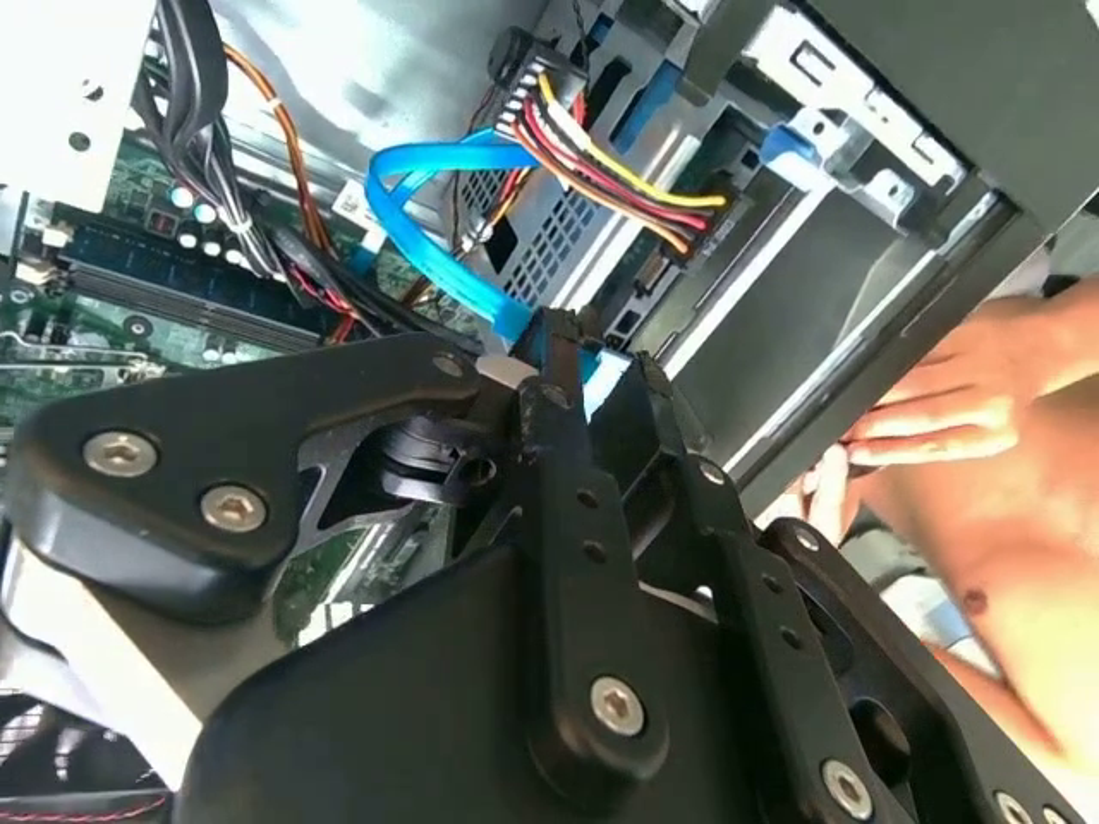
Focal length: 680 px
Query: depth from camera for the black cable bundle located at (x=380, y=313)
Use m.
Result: 0.256 meters
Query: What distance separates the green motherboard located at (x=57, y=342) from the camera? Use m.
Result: 0.289 meters
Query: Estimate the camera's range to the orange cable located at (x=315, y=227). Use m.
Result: 0.255 meters
